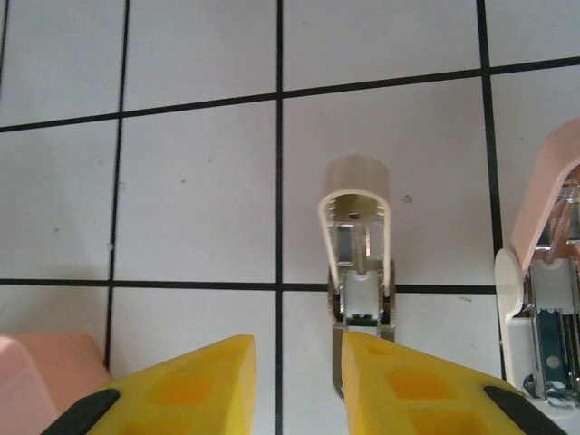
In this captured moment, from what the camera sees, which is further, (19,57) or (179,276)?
(19,57)

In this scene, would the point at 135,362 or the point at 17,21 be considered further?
the point at 17,21

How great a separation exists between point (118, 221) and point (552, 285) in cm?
21.1

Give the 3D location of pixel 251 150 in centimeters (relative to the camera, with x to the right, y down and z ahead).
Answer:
(-2.0, -3.7, 19.0)

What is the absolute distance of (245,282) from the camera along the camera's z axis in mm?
183

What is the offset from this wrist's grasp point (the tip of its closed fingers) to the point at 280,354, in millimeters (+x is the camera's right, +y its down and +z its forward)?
(-7, 31, 81)

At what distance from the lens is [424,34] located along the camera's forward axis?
0.572 ft

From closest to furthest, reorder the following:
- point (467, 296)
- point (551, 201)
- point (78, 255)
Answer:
point (551, 201), point (467, 296), point (78, 255)

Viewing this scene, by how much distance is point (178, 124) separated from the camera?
0.667 ft

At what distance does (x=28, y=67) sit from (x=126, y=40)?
0.08 meters

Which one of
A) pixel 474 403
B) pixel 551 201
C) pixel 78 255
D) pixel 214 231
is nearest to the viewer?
pixel 474 403

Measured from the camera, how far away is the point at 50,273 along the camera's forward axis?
214 millimetres

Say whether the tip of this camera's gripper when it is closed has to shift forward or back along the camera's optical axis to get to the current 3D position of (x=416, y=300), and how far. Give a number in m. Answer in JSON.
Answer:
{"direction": "forward", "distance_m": 0.069}

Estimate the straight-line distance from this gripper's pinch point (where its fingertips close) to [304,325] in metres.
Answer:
0.08

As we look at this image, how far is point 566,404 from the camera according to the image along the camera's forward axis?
0.14 m

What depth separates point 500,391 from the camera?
6.0 centimetres

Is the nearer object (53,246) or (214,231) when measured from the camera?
(214,231)

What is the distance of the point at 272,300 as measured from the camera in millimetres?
178

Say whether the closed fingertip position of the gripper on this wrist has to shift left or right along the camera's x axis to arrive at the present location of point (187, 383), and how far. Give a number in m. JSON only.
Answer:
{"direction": "left", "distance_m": 0.022}

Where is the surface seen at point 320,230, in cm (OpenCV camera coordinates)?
(1.5, 0.5, 17.6)

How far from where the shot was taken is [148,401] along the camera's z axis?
0.201 ft

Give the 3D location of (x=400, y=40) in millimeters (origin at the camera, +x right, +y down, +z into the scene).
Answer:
(55, -90, 177)

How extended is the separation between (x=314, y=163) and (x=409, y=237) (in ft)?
0.19

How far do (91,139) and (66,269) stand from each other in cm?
8.0

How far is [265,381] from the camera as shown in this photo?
0.572ft

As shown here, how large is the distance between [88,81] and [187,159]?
92 millimetres
